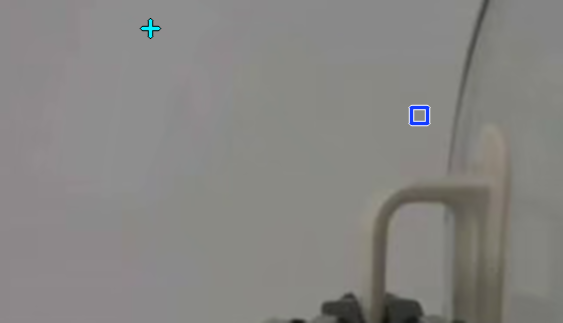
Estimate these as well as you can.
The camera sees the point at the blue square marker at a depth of 55.4 cm.
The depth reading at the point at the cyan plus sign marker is 60.5 cm.
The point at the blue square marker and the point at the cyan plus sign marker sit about 28.8 cm from each other.
